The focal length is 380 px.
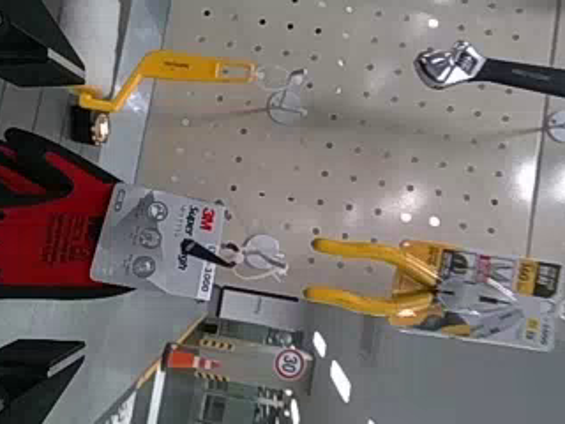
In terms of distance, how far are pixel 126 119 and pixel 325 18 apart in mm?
849

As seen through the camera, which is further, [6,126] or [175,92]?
[6,126]

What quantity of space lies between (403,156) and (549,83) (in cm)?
12.8

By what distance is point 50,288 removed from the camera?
0.25 metres

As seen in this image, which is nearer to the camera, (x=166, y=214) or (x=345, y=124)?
(x=166, y=214)

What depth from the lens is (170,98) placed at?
14.93 inches

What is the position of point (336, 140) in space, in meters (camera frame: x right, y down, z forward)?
(0.053, -0.071, 0.384)

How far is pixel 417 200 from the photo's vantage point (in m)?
0.38

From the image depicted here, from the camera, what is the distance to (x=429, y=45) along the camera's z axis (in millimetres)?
397

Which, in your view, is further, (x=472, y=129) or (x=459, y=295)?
(x=472, y=129)

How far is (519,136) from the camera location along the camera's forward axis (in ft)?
1.29

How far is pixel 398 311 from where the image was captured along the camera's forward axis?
29.0cm

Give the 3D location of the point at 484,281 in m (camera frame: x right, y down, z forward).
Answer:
(0.156, 0.054, 0.300)

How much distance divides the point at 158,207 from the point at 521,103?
1.218ft

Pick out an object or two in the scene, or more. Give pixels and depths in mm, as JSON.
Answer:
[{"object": "gloves", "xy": [41, 216], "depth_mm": 264}]

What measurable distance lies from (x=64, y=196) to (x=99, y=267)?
6.2cm

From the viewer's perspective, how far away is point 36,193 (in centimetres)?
27.3

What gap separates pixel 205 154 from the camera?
14.83 inches
